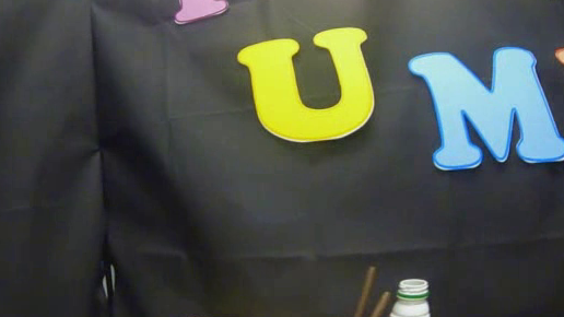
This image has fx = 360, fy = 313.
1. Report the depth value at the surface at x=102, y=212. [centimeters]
93 cm.
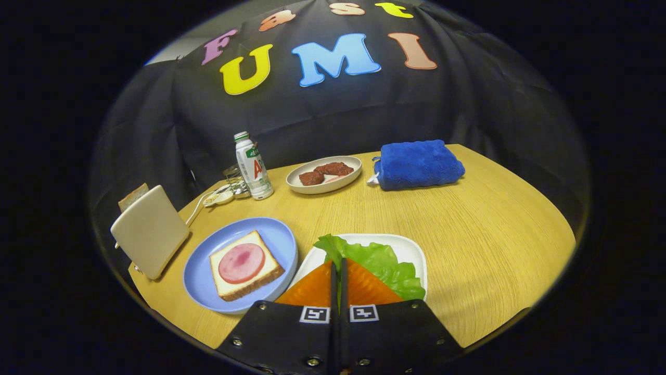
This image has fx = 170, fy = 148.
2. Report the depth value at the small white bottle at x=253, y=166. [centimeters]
39 cm.
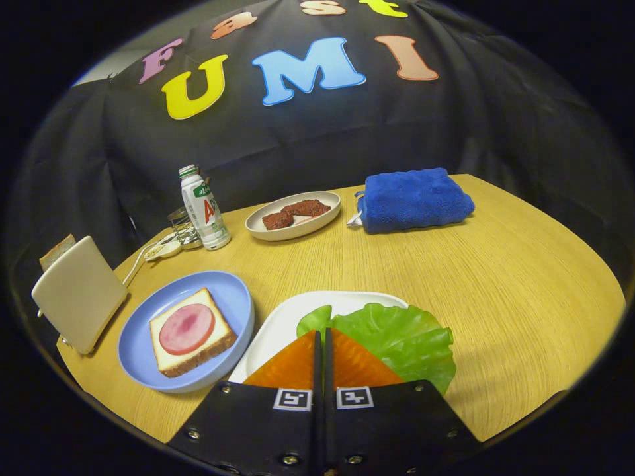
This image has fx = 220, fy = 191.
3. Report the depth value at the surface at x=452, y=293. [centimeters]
18 cm.
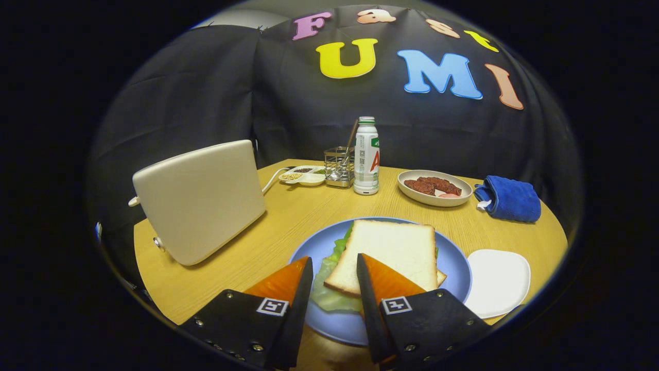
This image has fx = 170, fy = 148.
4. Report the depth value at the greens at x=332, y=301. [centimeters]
12 cm.
